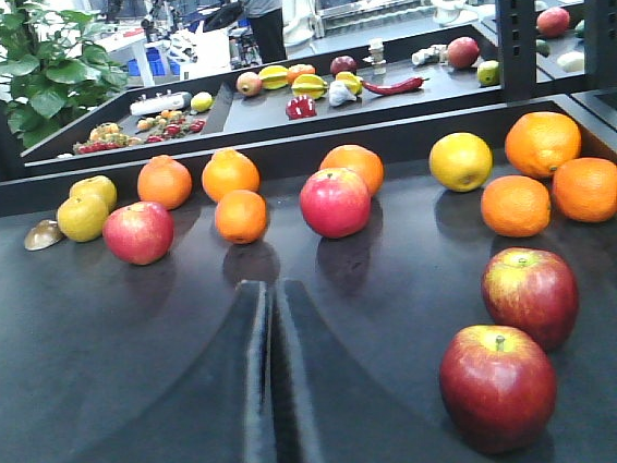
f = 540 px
Measured across, the lemon @ (460, 159) comes to 8.1 cm.
From the look of it, the pale round fruit @ (99, 185) is 97.7 cm from the camera.
